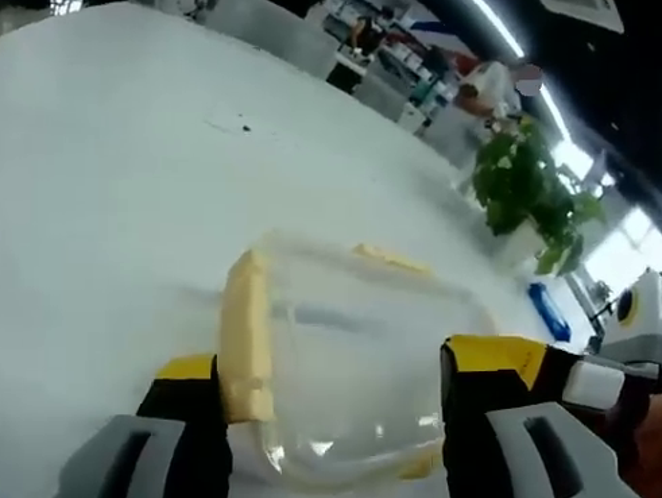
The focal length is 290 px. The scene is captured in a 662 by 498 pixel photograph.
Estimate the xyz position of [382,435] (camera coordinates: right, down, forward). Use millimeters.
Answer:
(29, 109, 139)

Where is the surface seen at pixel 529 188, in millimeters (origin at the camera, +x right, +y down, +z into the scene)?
(391, -109, 455)

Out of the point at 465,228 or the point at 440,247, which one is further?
the point at 465,228

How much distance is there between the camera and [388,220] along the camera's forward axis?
0.366m

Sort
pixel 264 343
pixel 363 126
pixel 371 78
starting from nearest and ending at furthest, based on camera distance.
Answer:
pixel 264 343 → pixel 363 126 → pixel 371 78

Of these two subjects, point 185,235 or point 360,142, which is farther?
point 360,142

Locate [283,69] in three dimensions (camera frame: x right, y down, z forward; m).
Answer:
(-0.131, -0.481, 0.656)

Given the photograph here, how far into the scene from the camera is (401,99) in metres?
1.901

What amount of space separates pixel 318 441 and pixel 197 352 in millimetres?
77

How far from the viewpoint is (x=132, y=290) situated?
12.8 centimetres

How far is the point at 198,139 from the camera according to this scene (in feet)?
0.810

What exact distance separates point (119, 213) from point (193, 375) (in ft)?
0.418

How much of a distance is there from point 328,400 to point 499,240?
546 mm

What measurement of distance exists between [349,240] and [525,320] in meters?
0.410

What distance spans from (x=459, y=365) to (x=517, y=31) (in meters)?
4.564

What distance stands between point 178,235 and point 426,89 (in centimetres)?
420.7

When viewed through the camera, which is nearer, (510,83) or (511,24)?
(510,83)

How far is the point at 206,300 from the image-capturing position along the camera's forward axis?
0.156 meters

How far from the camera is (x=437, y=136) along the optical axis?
129.0 cm

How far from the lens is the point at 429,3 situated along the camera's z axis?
328.5cm

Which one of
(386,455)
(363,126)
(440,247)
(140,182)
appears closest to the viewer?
(386,455)

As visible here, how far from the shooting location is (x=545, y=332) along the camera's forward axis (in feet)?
1.556

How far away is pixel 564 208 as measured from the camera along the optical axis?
0.434 m
